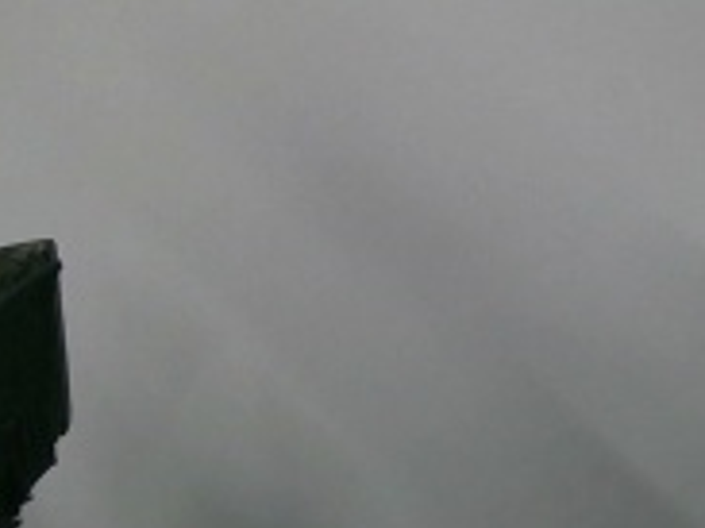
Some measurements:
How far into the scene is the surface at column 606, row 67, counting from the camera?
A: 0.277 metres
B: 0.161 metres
B
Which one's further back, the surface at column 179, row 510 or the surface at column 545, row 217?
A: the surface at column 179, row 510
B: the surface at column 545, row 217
B
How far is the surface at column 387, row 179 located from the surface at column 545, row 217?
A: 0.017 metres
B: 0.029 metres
B
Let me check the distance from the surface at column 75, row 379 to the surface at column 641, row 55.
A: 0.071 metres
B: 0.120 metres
B
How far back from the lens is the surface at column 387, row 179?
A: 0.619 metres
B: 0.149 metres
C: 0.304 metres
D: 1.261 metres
B
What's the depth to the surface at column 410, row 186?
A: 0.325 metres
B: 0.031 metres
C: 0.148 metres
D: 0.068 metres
C
